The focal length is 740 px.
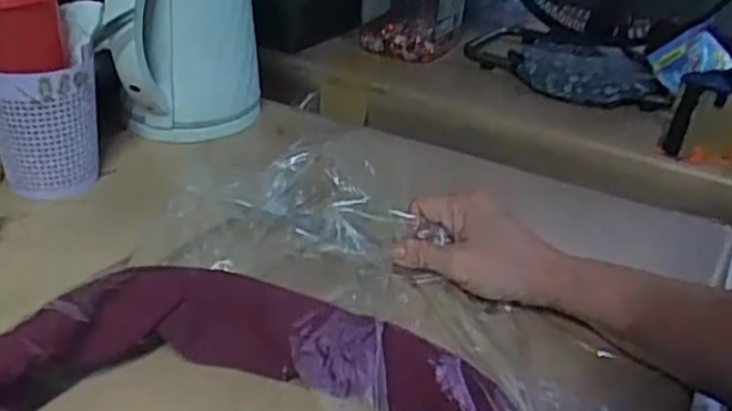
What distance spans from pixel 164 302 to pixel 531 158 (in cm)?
53.9

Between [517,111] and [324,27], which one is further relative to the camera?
[324,27]

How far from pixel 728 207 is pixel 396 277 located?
0.428m

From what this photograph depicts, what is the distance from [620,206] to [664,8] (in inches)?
15.47

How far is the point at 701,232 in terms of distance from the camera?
0.668m

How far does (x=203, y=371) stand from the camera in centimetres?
45.8

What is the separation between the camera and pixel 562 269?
521 mm

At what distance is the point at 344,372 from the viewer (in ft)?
1.258

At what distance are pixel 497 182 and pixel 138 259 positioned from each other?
1.162 feet

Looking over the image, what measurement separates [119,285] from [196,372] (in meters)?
0.075

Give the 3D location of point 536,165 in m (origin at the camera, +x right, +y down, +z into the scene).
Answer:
(0.186, -0.045, 0.871)

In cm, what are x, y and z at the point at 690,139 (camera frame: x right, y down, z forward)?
(31.9, -6.7, 79.9)

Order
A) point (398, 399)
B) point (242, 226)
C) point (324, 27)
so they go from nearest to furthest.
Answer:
point (398, 399)
point (242, 226)
point (324, 27)

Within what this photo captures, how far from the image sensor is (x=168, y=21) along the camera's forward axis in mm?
670

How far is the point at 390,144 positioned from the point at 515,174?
0.408ft

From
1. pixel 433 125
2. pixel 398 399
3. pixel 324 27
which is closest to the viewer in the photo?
pixel 398 399

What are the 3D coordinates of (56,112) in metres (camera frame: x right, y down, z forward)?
(-0.257, -0.077, 0.583)

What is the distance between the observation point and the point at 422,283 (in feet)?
1.819

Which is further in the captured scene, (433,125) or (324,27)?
(324,27)

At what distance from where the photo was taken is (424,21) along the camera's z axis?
1.033 meters

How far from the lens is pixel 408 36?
1.041m

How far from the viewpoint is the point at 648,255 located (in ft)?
2.214
